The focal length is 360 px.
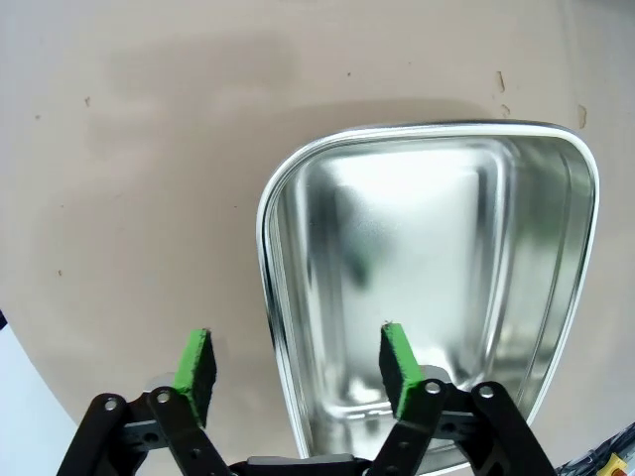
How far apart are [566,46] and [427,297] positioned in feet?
0.506

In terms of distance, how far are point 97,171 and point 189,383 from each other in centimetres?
10.9

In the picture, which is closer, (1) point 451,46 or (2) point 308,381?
(1) point 451,46

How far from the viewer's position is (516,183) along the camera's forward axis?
156 millimetres

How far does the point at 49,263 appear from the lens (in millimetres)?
160

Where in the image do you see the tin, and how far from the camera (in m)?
(427, 228), 0.167 m

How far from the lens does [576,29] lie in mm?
127

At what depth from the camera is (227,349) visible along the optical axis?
0.189 m

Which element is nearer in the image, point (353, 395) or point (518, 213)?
point (518, 213)

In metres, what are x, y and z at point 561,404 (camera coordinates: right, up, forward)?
(0.216, -0.143, 0.245)

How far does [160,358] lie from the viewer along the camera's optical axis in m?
0.189

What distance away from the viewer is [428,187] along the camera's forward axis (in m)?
0.158

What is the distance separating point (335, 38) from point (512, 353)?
188 millimetres

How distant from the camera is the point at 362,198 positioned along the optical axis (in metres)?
0.159

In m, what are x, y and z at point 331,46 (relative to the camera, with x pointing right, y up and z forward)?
(0.006, 0.080, 0.131)

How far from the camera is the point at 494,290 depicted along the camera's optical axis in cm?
18.2

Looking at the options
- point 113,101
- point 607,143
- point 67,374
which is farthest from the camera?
point 67,374

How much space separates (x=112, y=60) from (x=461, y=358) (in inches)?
9.70
